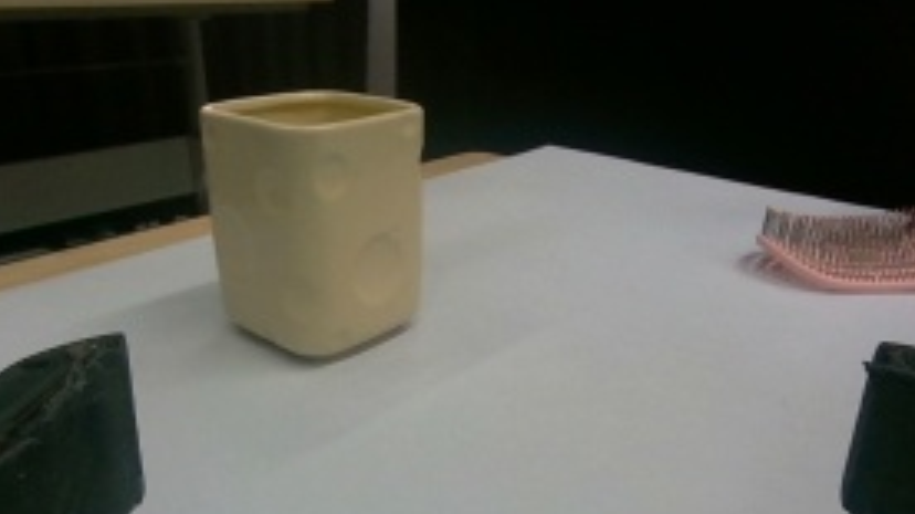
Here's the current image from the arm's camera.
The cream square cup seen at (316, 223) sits 30.4 centimeters from the camera.
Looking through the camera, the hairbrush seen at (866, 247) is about 44.9 centimeters away.
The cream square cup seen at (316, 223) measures 9.6 centimeters across.
